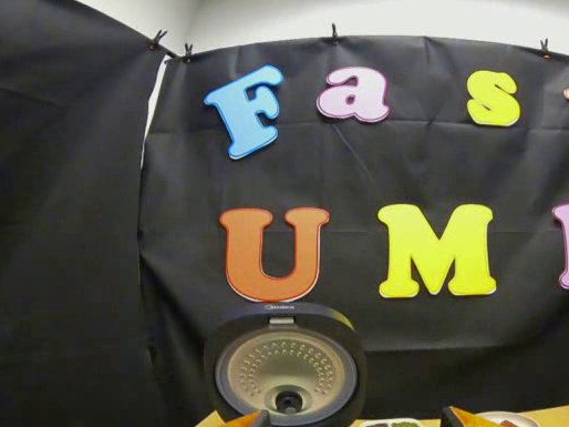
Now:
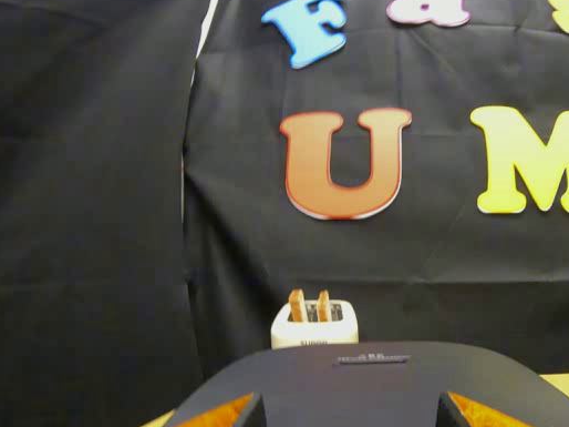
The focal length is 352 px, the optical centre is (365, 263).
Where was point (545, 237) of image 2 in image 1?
[434, 315]
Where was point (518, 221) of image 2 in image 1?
[412, 303]
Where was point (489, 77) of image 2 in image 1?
[398, 175]
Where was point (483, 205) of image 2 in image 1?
[383, 292]
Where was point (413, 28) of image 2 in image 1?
[337, 122]
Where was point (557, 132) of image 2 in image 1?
[450, 226]
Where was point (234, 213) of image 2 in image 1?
[183, 293]
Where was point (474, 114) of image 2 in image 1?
[381, 213]
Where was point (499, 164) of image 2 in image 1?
[398, 257]
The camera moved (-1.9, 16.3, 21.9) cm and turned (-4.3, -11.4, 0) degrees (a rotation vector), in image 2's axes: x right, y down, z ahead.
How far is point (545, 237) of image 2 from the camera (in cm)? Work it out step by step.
In image 1: (434, 315)
Lens distortion: too large to triangulate
Estimated depth ~ 73.0 cm
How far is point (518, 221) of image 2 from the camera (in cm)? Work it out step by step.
In image 1: (412, 303)
Lens distortion: too large to triangulate
Estimated depth ~ 74.4 cm
